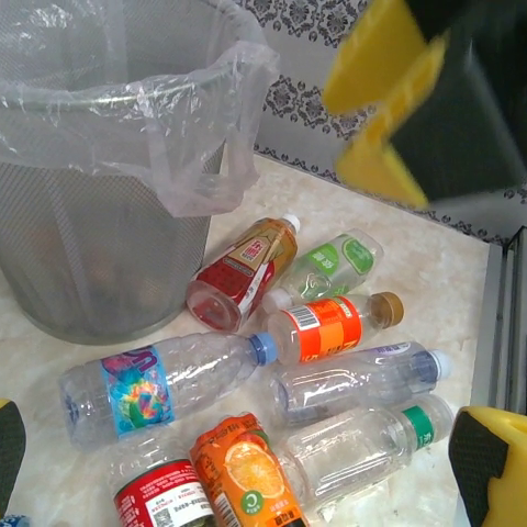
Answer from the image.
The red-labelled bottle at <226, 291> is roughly 0.06 m across.
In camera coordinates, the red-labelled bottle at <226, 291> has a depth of 0.43 m.
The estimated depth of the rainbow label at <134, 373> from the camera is 0.35 m.
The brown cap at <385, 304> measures 0.04 m across.
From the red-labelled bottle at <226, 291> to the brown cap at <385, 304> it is 0.18 m.
